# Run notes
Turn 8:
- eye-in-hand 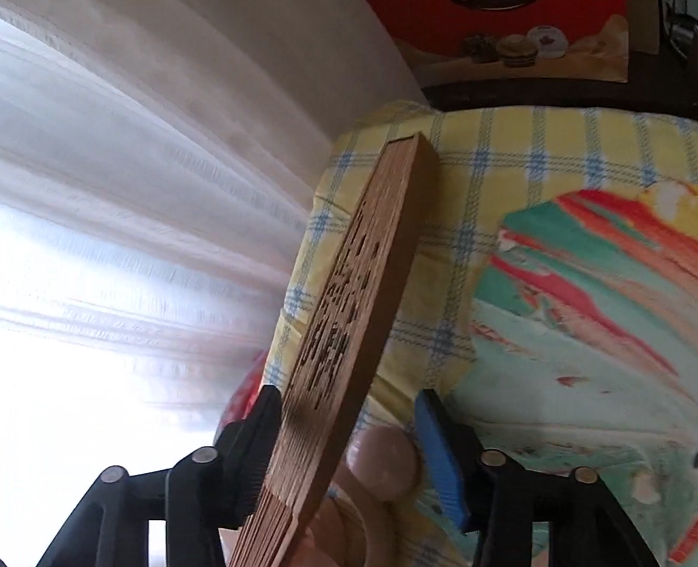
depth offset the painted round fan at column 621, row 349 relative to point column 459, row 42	-233 mm
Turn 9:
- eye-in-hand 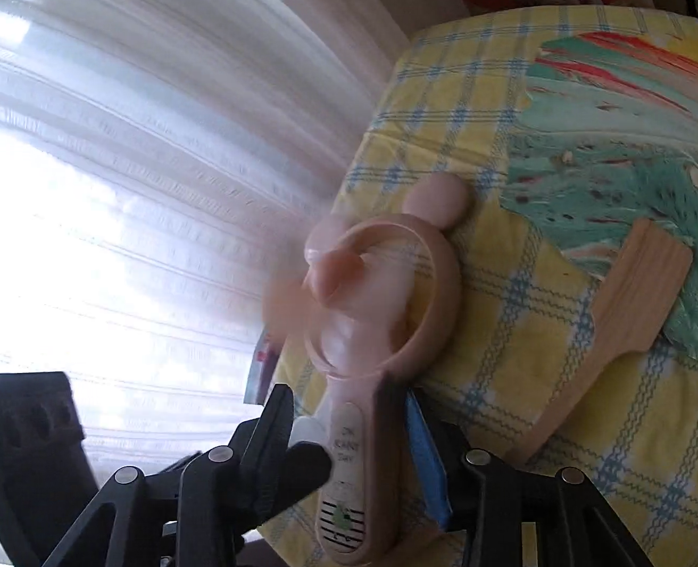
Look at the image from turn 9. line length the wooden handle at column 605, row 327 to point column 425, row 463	70 mm
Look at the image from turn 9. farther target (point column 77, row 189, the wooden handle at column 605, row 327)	point column 77, row 189
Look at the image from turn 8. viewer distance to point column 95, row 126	129 mm
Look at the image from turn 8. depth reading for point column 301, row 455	104 mm
